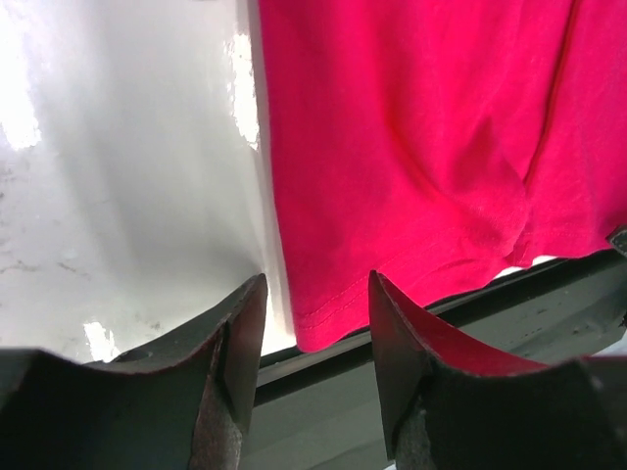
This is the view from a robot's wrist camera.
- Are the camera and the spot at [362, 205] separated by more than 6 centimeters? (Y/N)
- Y
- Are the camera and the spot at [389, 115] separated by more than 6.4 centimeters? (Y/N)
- Y
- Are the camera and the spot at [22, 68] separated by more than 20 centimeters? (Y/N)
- N
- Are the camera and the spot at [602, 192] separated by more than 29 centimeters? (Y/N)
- N
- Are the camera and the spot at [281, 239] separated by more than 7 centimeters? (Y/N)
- Y
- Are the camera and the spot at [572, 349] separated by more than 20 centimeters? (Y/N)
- Y
